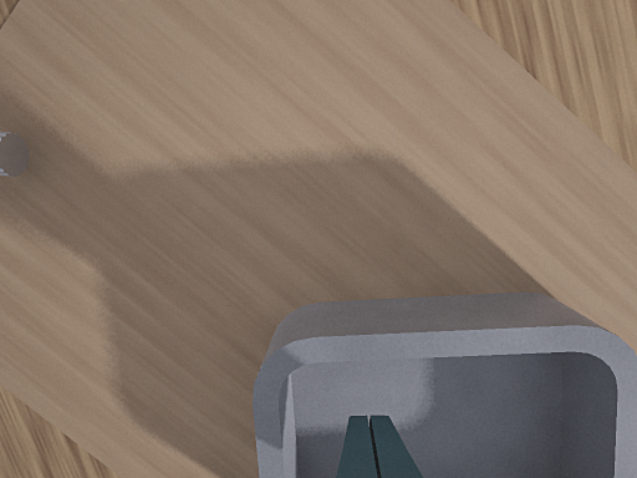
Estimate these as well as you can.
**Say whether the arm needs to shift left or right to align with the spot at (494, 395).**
right

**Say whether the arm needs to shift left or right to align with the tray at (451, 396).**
right

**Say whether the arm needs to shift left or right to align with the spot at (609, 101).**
right

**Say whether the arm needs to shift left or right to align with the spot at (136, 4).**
left

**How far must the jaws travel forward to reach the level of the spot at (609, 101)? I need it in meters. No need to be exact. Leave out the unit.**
0.04

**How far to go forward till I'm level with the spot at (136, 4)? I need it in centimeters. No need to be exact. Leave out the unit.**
5

